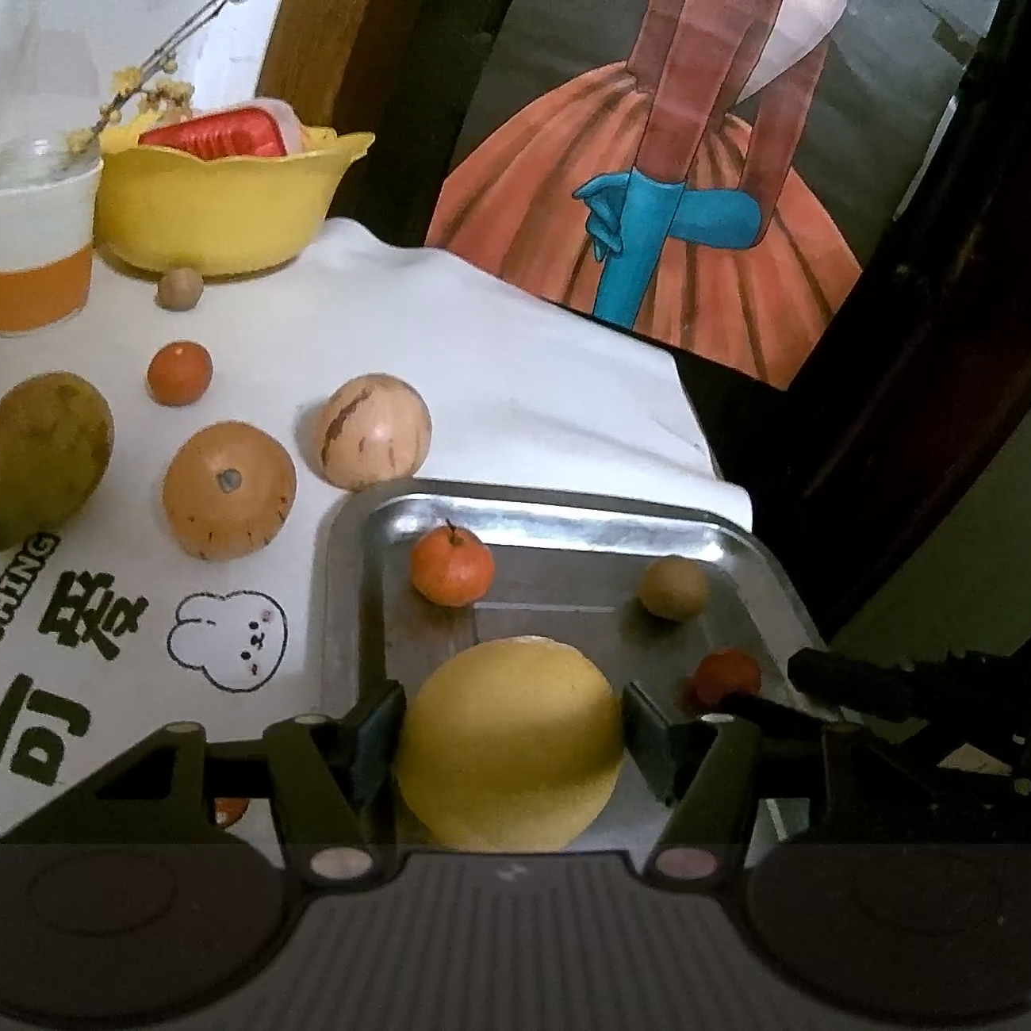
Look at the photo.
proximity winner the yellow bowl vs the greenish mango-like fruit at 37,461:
The greenish mango-like fruit
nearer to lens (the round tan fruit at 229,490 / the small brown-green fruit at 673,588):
The round tan fruit
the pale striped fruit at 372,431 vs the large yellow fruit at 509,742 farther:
The pale striped fruit
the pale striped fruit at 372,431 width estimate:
4.9 cm
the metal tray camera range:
25.2 cm
